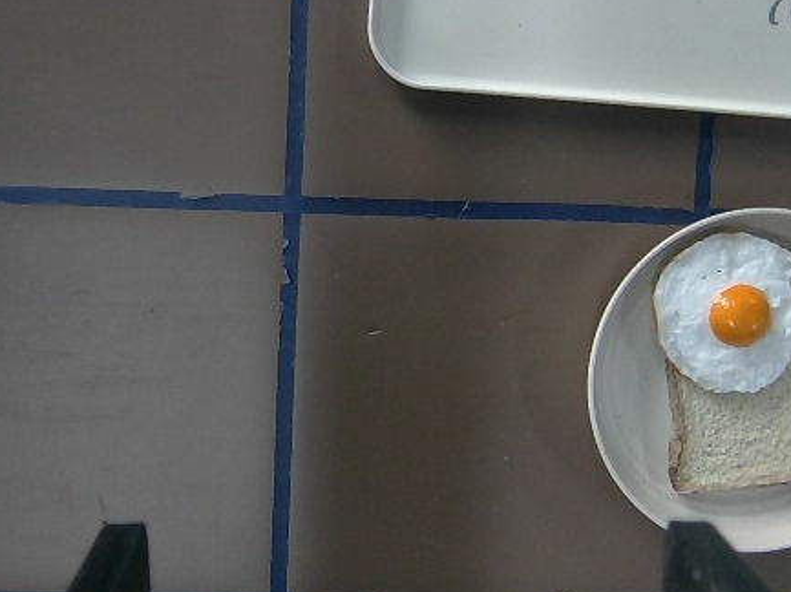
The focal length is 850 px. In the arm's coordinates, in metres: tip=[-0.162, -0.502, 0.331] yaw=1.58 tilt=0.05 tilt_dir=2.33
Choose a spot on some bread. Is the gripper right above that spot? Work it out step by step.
Bread: at (786, 433)
Where the gripper would land: (333, 298)
Offset right in the picture ≈ 0.263 m
Offset up in the picture ≈ -0.080 m
Picture right, in the arm's axes = (cos(yaw), sin(yaw)) = (cos(1.58), sin(1.58)) = (-0.009, 1.000)
Picture up, in the arm's axes = (-sin(yaw), cos(yaw)) = (-1.000, -0.009)
Move = offset right * picture right + offset up * picture up = 0.263 * (-0.009, 1.000) + (-0.080) * (-1.000, -0.009) = (0.078, 0.264) m
New position = tip + move = (-0.162, -0.502) + (0.078, 0.264) = (-0.084, -0.238) m
Length of the move = sqrt(0.078^2 + 0.264^2) = 0.275 m
Lined up (within 0.02 m)? 0.275 >= 0.02, so no
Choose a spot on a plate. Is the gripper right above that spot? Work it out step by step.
Plate: at (780, 516)
Where the gripper would land: (333, 298)
Offset right in the picture ≈ 0.264 m
Offset up in the picture ≈ -0.131 m
Picture right, in the arm's axes = (cos(yaw), sin(yaw)) = (cos(1.58), sin(1.58)) = (-0.009, 1.000)
Picture up, in the arm's axes = (-sin(yaw), cos(yaw)) = (-1.000, -0.009)
Move = offset right * picture right + offset up * picture up = 0.264 * (-0.009, 1.000) + (-0.131) * (-1.000, -0.009) = (0.129, 0.265) m
New position = tip + move = (-0.162, -0.502) + (0.129, 0.265) = (-0.033, -0.237) m
Length of the move = sqrt(0.129^2 + 0.265^2) = 0.295 m
Lined up (within 0.02 m)? 0.295 >= 0.02, so no
